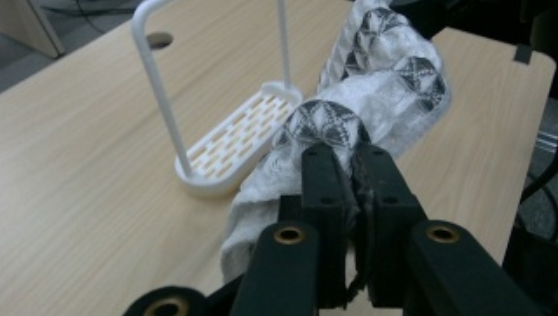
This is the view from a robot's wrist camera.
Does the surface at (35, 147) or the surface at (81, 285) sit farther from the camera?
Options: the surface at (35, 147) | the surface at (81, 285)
the surface at (35, 147)
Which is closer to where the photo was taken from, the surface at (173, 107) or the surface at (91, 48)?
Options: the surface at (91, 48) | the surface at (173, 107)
the surface at (173, 107)
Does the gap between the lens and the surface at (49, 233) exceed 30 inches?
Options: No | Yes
No
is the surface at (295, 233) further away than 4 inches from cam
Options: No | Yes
No
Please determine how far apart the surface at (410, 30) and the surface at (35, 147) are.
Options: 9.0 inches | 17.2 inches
17.2 inches
